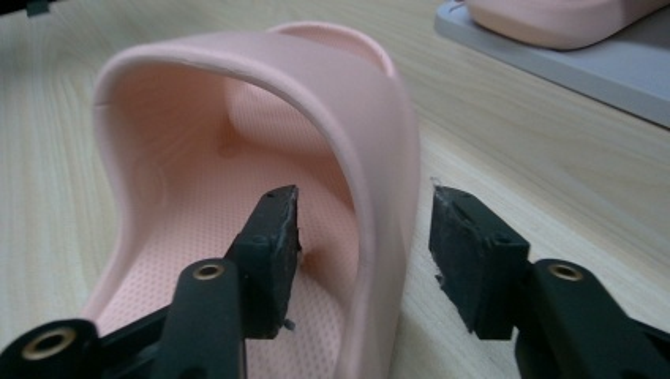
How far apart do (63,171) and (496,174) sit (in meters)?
0.224

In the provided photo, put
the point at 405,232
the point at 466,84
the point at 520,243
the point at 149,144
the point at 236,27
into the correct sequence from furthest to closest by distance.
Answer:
1. the point at 236,27
2. the point at 466,84
3. the point at 149,144
4. the point at 405,232
5. the point at 520,243

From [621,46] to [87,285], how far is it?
0.307m

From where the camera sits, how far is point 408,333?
0.114 meters

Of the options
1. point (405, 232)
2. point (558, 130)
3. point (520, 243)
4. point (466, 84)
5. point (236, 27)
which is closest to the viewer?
point (520, 243)

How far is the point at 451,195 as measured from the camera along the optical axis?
9.0 centimetres

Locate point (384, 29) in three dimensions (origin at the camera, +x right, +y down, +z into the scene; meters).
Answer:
(0.040, -0.126, 0.269)

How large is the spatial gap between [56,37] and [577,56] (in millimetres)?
416

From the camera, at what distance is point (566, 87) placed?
0.199 meters

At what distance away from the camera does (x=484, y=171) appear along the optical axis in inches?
6.32

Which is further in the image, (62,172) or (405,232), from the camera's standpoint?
(62,172)

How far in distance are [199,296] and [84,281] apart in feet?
0.369

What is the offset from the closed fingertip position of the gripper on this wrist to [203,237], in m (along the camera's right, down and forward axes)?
(-0.061, 0.013, 0.024)

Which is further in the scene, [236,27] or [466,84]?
[236,27]

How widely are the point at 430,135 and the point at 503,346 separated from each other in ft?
0.349

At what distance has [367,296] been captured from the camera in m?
0.085

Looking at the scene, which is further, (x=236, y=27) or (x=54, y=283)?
(x=236, y=27)

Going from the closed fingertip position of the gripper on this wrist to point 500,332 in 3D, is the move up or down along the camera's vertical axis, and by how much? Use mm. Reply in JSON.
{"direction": "down", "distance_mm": 25}

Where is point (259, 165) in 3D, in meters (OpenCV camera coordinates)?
(-0.036, -0.012, 0.168)

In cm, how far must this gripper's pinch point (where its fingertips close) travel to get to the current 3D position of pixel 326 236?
2.6

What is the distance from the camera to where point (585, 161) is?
0.524ft

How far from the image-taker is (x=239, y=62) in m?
0.079

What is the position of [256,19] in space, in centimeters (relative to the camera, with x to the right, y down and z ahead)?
(-6.8, -14.9, 30.0)

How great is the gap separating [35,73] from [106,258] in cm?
21.6

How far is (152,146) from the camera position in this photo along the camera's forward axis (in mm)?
138

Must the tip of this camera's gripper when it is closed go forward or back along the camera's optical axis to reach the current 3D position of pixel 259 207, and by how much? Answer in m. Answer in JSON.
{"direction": "back", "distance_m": 0.026}

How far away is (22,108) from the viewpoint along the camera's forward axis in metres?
0.232
